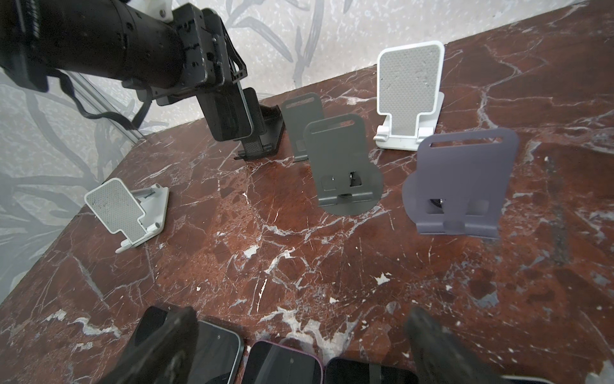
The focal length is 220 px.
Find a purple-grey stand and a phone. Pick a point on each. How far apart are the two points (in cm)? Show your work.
Purple-grey stand: at (455, 188), depth ≈ 17.4 cm
Phone: at (278, 364), depth ≈ 18.4 cm
Gap across the image ≈ 20.0 cm
Depth gap = 18.4 - 17.4 = 1.0 cm
Straight-line distance = √(gap across the image² + depth gap²) = √(20.0² + 1.0²) = 20.0 cm
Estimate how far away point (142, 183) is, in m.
0.50
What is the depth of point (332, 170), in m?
0.22
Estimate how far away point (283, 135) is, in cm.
40.3
